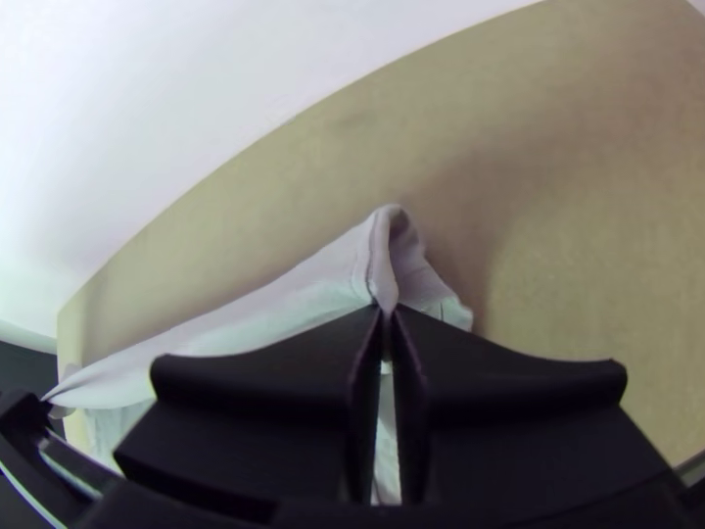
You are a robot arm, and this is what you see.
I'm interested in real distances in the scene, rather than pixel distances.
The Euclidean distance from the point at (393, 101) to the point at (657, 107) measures 17.9 centimeters.
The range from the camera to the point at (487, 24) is 18.8 centimeters.
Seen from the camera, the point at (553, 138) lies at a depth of 15.2 centimeters.
